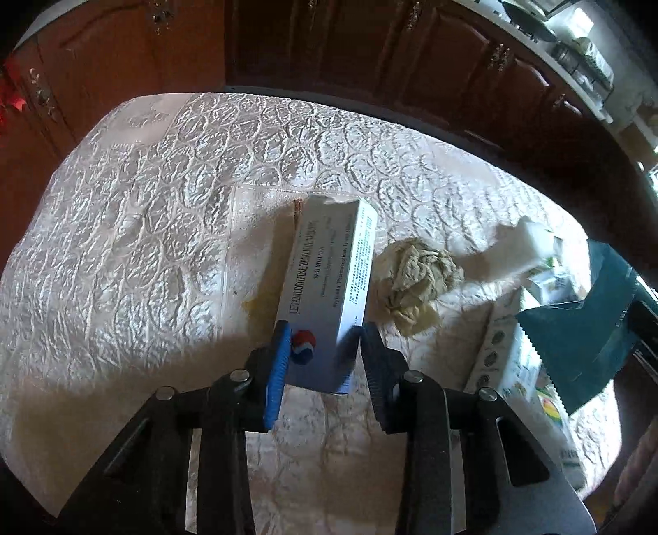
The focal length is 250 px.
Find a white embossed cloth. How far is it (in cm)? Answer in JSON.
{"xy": [123, 247], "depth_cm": 14.3}
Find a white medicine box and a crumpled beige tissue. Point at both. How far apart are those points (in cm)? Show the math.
White medicine box: pixel (329, 284), depth ≈ 12.5 cm
Crumpled beige tissue: pixel (415, 280), depth ≈ 13.8 cm
Gap in the image plane ≈ 4.9 cm
Depth gap = 13.8 − 12.5 = 1.3 cm
Total distance = √(gap in the image plane² + depth gap²) = √(4.9² + 1.3²) = 5.1 cm
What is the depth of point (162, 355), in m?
0.123
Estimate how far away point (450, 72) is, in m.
0.783
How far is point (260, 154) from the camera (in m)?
0.193
